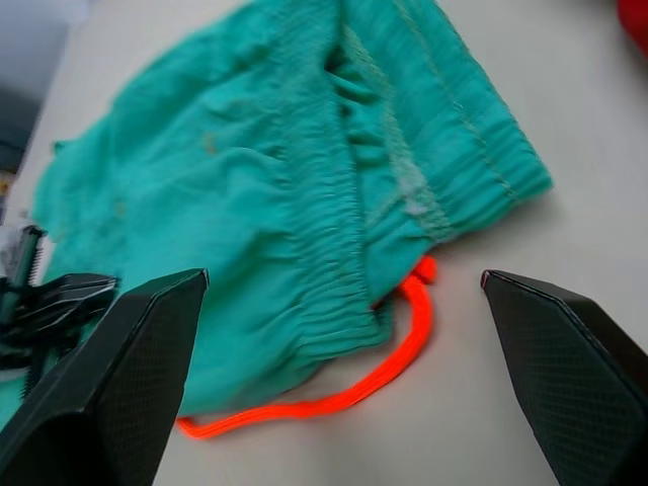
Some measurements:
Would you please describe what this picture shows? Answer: A crumpled green garment with a bright orange cord lies on a pale surface, with two dark gripper fingers in the foreground.
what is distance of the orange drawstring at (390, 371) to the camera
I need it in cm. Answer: Approx. 11.4 cm
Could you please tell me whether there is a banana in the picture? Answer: No, there isn't.
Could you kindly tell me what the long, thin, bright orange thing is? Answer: A cord, likely a drawstring.
